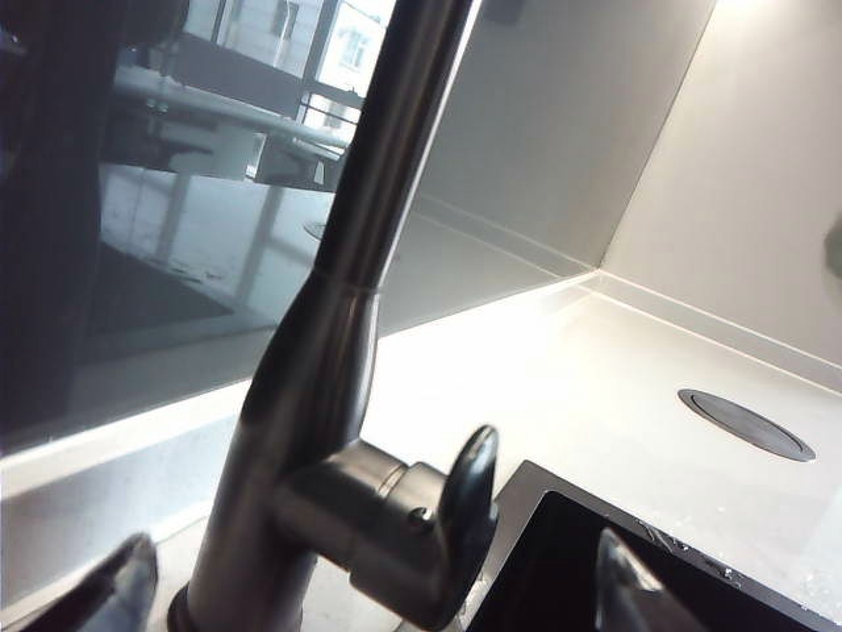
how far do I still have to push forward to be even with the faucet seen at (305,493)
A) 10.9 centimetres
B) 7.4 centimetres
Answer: B
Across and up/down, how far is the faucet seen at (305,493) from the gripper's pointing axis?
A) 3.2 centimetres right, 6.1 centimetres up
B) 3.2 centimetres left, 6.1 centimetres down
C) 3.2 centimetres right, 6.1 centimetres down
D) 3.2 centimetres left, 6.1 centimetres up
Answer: B
